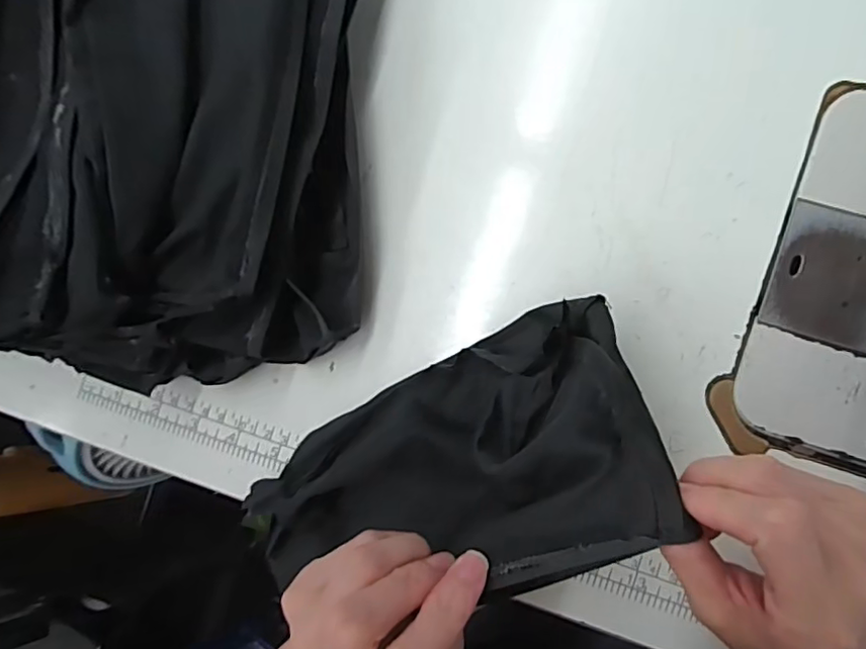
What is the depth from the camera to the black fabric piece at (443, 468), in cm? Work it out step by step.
Opposite edges: (270, 569), (651, 413)
True size across the view ≈ 18.7 cm
Apparent size = sqrt((651 - 270)^2 + (569 - 413)^2) = 412 px
Focal length ≈ 610 px
Distance = focal length * true size / apparent size = 610 * 18.7 / 412 = 27.7 cm
